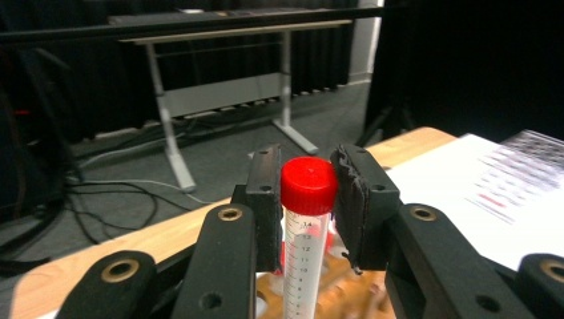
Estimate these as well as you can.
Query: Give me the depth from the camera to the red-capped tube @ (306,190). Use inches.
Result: 3.3
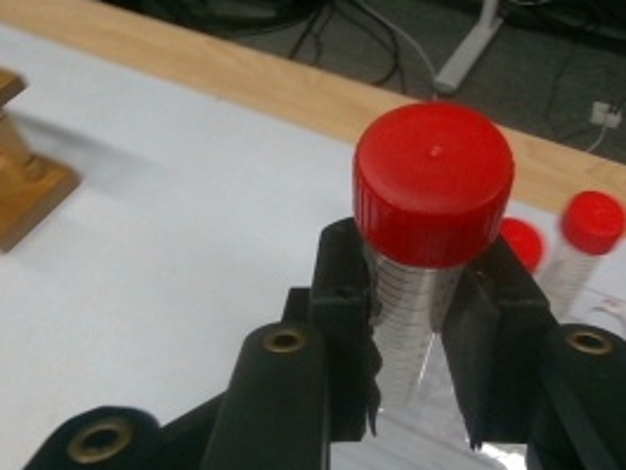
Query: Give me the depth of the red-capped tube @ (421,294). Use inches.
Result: 3.0
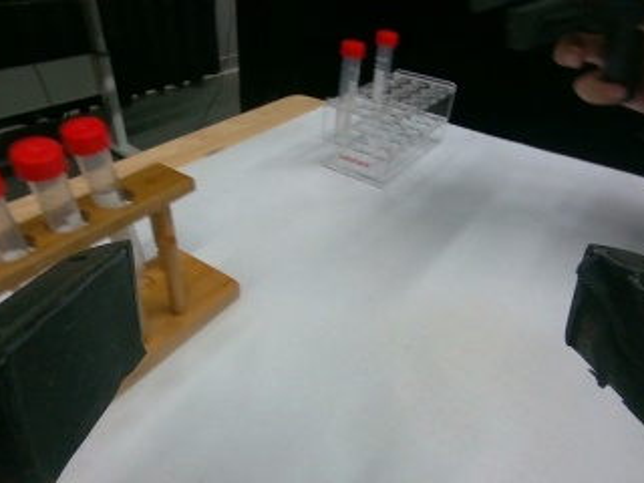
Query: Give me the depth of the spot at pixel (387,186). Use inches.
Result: 18.0
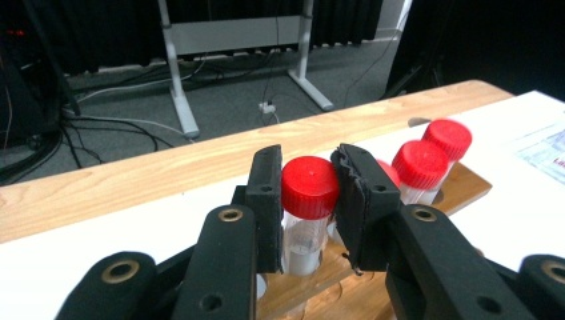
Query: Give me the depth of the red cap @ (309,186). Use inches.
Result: 3.5
